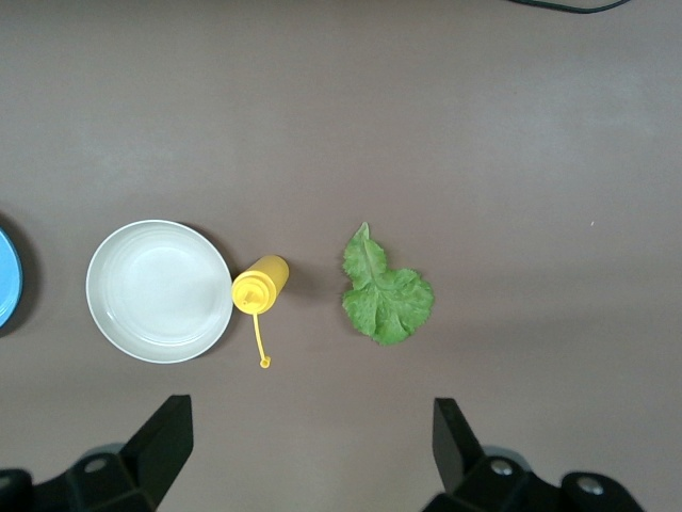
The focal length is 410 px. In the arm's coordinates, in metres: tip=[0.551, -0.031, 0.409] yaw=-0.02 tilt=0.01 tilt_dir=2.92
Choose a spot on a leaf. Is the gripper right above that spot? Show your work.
Leaf: at (389, 303)
Spot straight below the gripper: (334, 266)
Gap right in the picture ≈ 0.075 m
Gap up in the picture ≈ -0.051 m
Picture right, in the arm's axes = (cos(yaw), sin(yaw)) = (cos(-0.02), sin(-0.02)) = (1.000, -0.020)
Picture up, in the arm's axes = (-sin(yaw), cos(yaw)) = (0.020, 1.000)
Move = gap right × picture right + gap up × picture up = 0.075 × (1.000, -0.020) + (-0.051) × (0.020, 1.000) = (0.074, -0.052) m
Goal = tip + move = (0.551, -0.031) + (0.074, -0.052) = (0.625, -0.083) m
Length of the move = √(0.074² + (-0.052)²) = 0.090 m
Lined up (within 0.02 m)? 0.090 ≥ 0.02, so no
